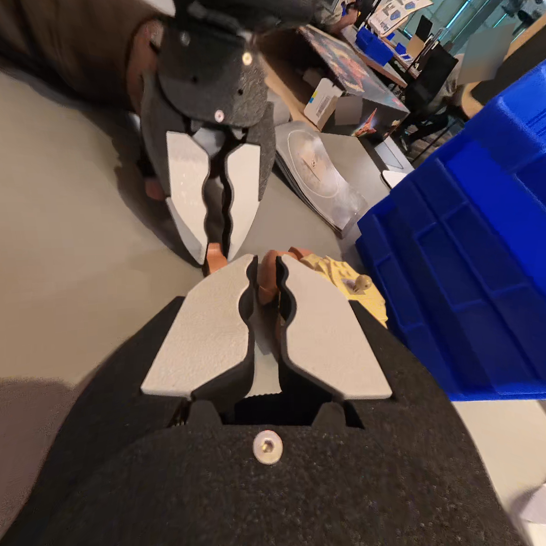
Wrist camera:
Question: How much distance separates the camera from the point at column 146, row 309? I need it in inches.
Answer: 6.6 in

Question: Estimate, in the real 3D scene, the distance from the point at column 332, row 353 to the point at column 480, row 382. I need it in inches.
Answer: 7.8 in

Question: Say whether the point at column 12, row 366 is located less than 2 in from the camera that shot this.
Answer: no

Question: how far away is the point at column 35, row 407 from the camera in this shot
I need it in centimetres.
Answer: 12.0 cm

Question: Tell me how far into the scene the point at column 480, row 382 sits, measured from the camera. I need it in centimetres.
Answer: 19.8 cm

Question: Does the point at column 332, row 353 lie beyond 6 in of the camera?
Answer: no

